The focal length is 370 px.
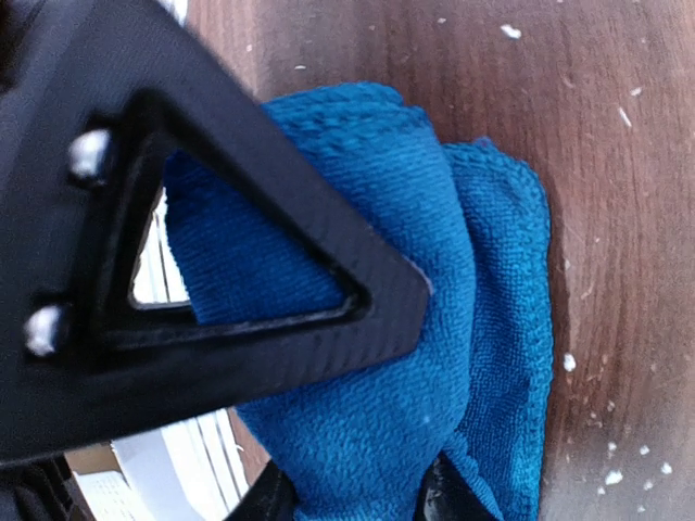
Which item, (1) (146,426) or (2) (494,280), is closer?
(1) (146,426)

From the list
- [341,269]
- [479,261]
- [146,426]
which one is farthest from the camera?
[479,261]

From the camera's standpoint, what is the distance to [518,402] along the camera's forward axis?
3.21 inches

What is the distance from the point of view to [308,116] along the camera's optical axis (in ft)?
0.211

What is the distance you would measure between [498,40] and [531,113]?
0.067 feet

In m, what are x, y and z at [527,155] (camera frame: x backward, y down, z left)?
(-0.078, -0.024, -0.041)

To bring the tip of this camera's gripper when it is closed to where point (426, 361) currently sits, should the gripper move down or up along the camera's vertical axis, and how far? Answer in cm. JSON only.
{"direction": "up", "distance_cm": 3.4}

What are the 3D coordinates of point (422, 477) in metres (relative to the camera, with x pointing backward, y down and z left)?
(-0.073, 0.050, -0.016)

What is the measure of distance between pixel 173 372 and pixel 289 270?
25 millimetres

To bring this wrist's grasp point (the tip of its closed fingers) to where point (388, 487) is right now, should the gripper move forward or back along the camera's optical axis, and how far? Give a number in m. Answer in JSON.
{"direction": "back", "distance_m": 0.024}

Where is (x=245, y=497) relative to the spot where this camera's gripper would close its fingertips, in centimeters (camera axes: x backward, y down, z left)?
(2.9, -0.5, 2.4)

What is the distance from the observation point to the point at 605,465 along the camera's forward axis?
0.073 meters

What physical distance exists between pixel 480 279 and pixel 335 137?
4.6 centimetres

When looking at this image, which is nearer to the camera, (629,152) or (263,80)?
(629,152)

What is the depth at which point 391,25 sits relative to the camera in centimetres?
9.1

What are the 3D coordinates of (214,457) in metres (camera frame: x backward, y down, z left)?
(-0.218, 0.138, 0.096)

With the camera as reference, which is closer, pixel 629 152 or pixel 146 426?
pixel 146 426

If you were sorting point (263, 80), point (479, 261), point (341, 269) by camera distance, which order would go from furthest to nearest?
point (263, 80) > point (479, 261) > point (341, 269)

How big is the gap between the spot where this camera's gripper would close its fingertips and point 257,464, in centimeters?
12.1

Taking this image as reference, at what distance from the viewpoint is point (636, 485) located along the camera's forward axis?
6.7cm

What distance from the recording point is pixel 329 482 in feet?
0.220

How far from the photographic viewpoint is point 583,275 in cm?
7.4

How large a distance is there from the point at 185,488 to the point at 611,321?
376 mm

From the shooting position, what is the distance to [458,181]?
78 mm

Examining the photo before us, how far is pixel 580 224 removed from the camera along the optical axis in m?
0.073

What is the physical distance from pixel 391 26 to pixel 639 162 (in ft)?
0.246
